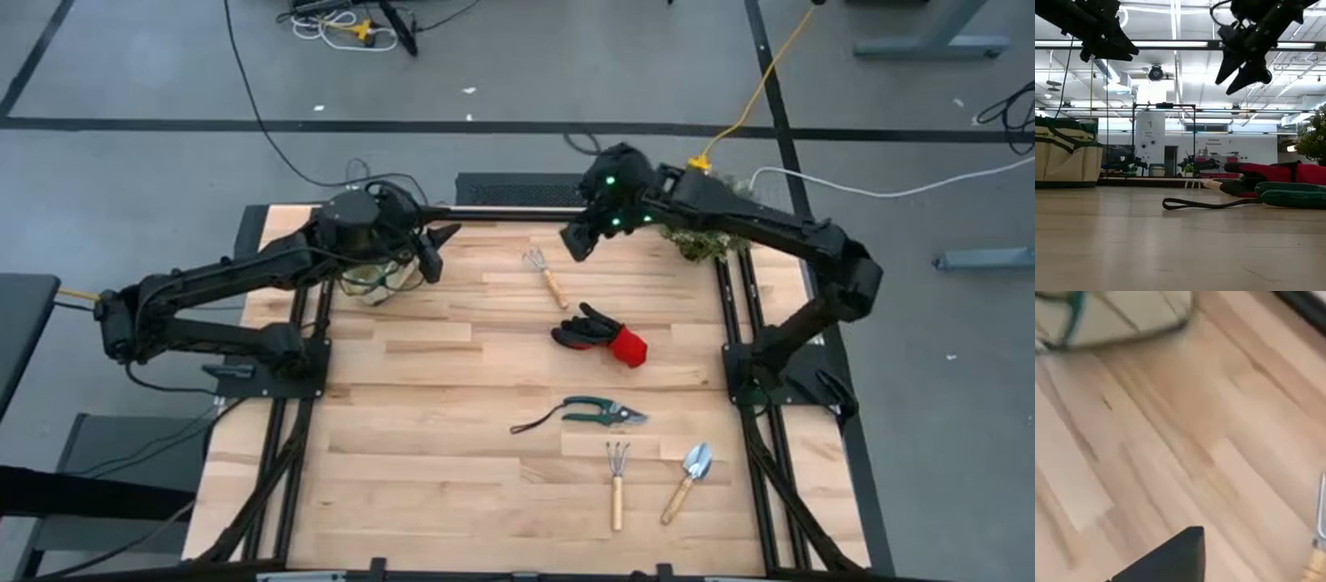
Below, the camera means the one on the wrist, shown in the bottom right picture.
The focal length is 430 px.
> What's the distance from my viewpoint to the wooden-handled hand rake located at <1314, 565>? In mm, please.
293mm
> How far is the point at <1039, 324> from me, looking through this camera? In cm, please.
44.1cm
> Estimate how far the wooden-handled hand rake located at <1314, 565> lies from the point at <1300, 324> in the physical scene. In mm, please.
238mm
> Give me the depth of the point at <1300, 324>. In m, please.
0.413m
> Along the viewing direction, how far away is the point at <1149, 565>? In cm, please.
7.8cm
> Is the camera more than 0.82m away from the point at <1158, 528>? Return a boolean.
false
